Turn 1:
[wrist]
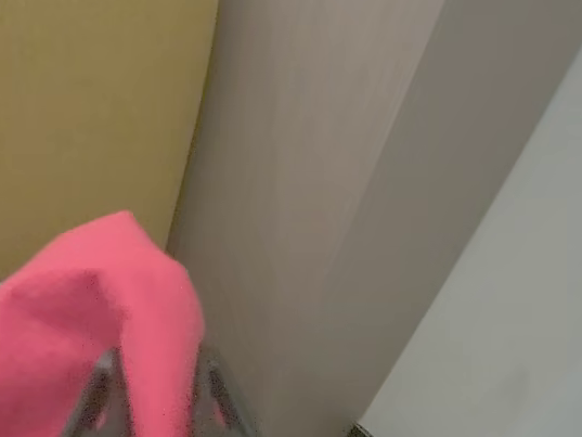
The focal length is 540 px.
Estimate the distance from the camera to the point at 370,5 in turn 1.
17.6 inches.
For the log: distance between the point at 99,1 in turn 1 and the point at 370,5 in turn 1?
7.8 inches.
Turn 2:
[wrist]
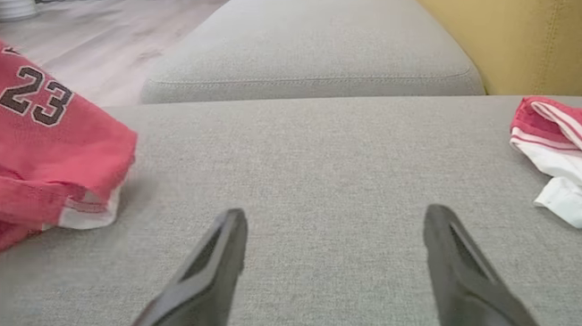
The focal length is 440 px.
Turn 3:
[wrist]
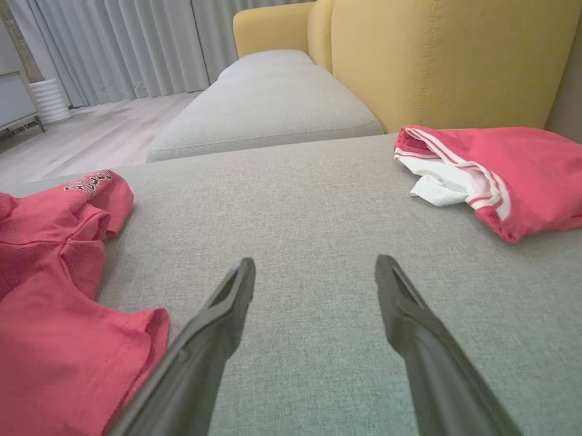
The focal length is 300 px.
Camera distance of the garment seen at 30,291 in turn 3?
7.1 inches.
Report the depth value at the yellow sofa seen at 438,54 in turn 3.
21.6 inches.
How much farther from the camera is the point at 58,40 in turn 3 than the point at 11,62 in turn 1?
120.9 inches.
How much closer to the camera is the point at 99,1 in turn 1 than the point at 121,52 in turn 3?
123.9 inches.
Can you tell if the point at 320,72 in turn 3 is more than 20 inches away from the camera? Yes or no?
Yes.
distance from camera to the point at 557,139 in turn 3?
11.5 inches.
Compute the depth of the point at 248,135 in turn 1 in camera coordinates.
21.2 inches.
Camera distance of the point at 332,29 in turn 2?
31.9 inches.
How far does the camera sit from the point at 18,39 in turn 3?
118.9 inches.
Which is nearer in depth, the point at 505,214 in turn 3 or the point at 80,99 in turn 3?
The point at 505,214 in turn 3.
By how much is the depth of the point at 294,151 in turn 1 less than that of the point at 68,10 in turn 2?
119.9 inches.
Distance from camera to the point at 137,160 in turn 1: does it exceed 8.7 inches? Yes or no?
Yes.
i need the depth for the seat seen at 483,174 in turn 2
12.1 inches.
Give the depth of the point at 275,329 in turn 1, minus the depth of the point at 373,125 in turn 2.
6.4 inches.
